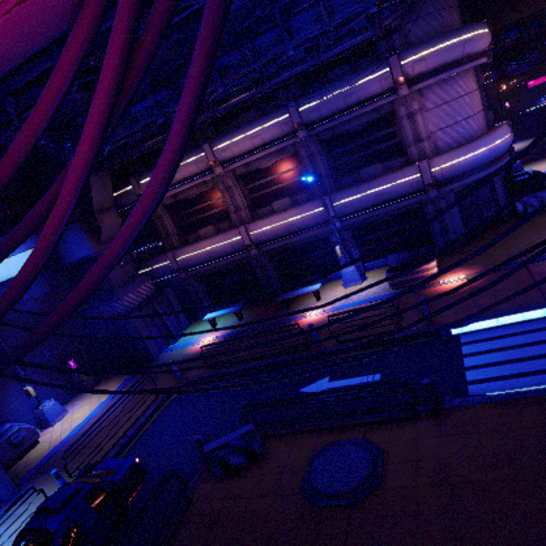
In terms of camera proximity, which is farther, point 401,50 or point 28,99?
point 401,50

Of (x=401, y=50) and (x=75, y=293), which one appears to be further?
(x=401, y=50)

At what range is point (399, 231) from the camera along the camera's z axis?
2158cm

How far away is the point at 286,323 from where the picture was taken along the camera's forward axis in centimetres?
2035

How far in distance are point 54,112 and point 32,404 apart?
72.4 feet

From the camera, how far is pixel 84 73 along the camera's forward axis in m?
6.82

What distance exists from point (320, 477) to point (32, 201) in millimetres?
20335

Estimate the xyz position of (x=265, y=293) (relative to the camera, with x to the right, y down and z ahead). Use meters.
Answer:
(-0.06, 0.20, 3.91)

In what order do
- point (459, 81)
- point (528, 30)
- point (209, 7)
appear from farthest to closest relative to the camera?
point (528, 30) → point (459, 81) → point (209, 7)

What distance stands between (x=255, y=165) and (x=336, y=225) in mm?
5486

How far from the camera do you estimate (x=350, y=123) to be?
20326 mm

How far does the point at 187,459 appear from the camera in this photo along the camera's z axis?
13.4 metres

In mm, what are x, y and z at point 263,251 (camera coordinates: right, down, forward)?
(-490, -1191, 23956)

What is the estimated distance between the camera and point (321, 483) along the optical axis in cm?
961

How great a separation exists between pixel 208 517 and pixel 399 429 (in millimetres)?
5263

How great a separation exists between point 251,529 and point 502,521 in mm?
5282

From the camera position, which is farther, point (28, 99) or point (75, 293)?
point (28, 99)

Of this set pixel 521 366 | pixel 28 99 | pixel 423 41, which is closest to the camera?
pixel 28 99

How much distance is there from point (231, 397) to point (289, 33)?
1248cm

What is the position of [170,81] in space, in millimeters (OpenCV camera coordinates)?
(-3432, -6469, 14625)

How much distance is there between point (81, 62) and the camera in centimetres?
238

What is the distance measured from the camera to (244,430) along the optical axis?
11.6 meters

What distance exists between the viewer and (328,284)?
76.5 feet
